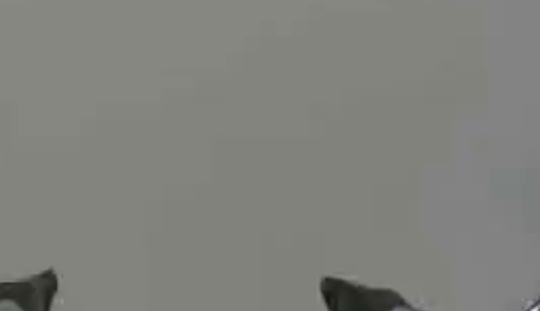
Point (140, 113) sits 72.9 centimeters from the camera.
Point (387, 109) sits 80.5 centimeters from the camera.
Point (133, 230) sits 70.4 centimeters from the camera.
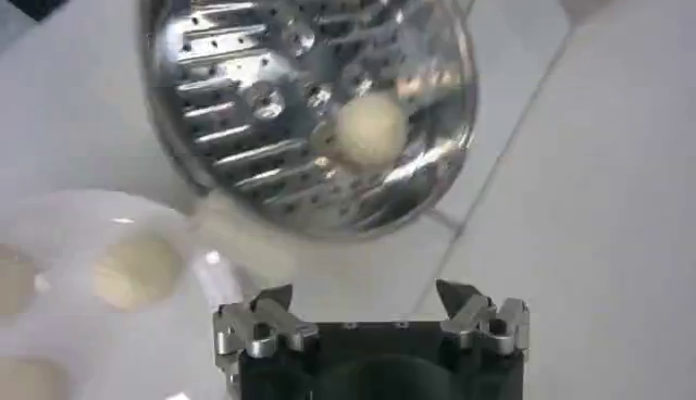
Point (526, 101) sits 67.6 centimeters from the camera.
Point (534, 244) sits 48.3 centimeters from the camera.
Point (342, 377) sits 10.5 centimeters from the camera.
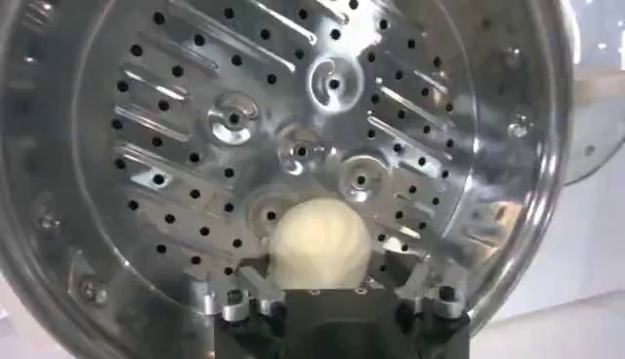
Point (566, 308) sits 50.9 centimeters from the camera.
Point (183, 244) sits 22.6 centimeters from the camera.
Point (70, 298) sits 15.4 centimeters from the camera.
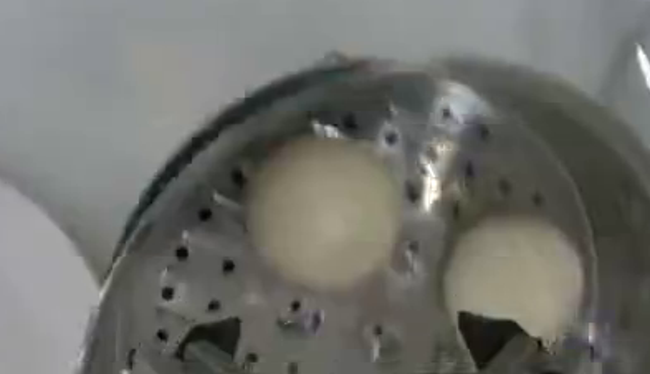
Point (480, 143) sits 29.7 centimeters from the camera.
Point (194, 239) sits 27.1 centimeters from the camera.
Point (351, 9) sits 42.0 centimeters from the camera.
